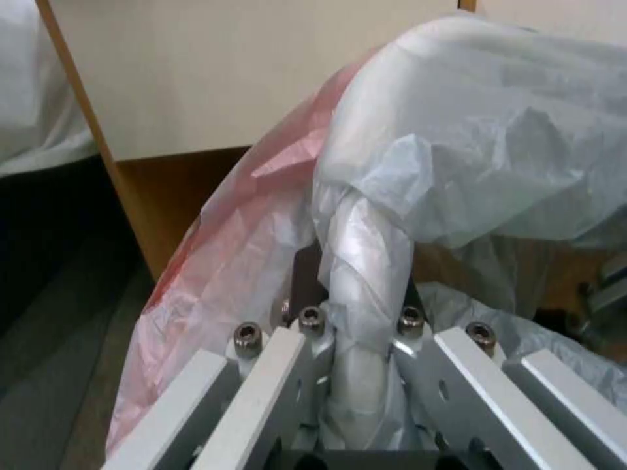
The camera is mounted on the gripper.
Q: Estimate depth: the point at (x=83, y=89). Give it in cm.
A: 32.2 cm
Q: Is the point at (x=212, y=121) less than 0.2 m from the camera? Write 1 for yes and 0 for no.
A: 0
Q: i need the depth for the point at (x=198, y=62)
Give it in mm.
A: 294 mm
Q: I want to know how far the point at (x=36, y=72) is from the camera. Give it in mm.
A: 319 mm
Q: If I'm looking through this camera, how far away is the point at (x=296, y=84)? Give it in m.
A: 0.293 m
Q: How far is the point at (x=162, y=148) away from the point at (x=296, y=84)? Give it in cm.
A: 15.7 cm
